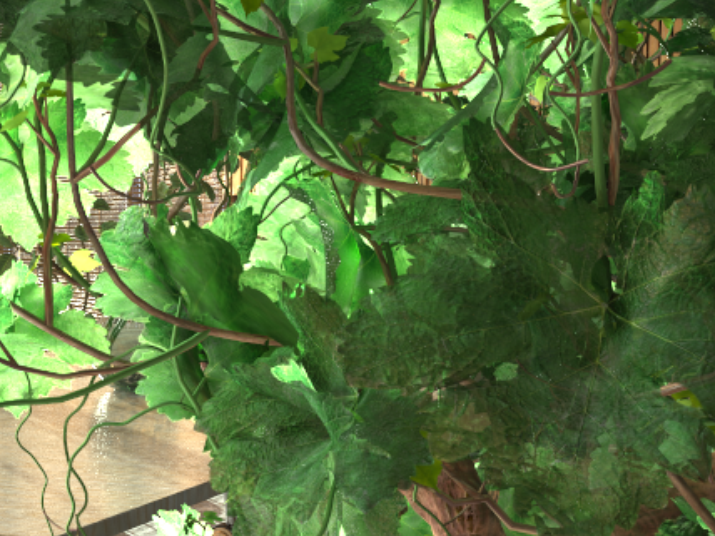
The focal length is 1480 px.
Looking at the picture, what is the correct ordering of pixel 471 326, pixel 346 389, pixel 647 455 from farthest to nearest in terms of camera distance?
pixel 346 389 > pixel 471 326 > pixel 647 455

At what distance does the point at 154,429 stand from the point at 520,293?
3.57 metres

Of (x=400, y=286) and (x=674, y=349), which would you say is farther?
(x=400, y=286)

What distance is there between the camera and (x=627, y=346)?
14.7 inches

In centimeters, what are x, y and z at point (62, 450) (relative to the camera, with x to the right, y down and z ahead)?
(-70, 43, 353)

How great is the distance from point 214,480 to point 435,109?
0.92 feet

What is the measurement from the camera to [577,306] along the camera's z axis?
1.27 feet

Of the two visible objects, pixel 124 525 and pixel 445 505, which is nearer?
pixel 445 505

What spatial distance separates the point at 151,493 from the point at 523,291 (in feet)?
8.89

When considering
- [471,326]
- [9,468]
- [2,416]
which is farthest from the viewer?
[2,416]

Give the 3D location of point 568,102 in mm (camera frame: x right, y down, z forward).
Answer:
(113, -88, 788)

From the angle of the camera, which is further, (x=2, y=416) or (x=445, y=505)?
(x=2, y=416)

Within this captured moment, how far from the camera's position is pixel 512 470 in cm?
37

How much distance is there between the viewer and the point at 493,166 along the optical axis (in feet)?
2.12

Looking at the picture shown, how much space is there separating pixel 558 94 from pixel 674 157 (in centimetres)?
21

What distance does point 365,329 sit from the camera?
39 cm

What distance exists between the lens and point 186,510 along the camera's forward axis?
1458mm

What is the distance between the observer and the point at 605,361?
379 millimetres

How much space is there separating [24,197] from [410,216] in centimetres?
29

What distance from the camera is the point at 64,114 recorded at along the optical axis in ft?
2.71

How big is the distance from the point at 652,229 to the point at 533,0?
665mm

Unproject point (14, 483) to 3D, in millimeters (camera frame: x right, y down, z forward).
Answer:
(-714, 447, 3090)

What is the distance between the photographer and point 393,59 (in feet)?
2.47
